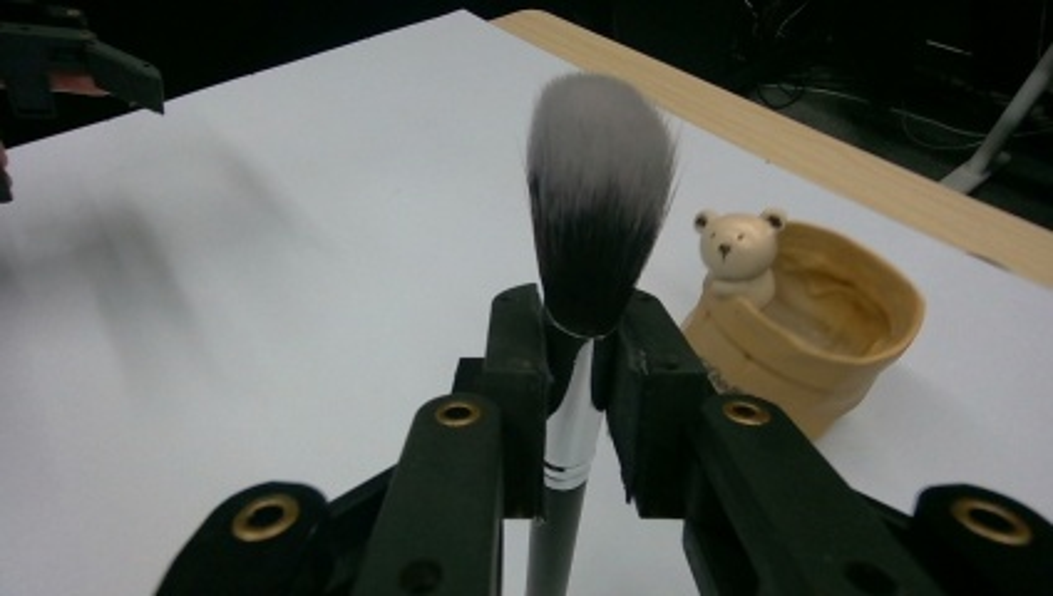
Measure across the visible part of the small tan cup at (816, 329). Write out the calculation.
True size ≈ 7.0 cm
Opposite edges: (705, 265), (883, 369)
Size in the image = √((883 - 705)² + (369 - 265)²) = 206 px
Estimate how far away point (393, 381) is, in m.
0.276
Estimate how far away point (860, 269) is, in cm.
22.3
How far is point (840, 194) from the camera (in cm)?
39.4
